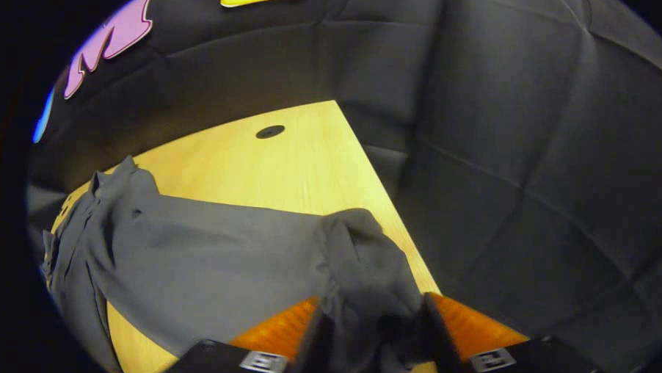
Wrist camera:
camera to pixel <501, 230> distance pls
346 millimeters
camera to pixel <522, 97> distance pls
246 millimeters
camera to pixel <430, 252> distance pls
527 millimeters
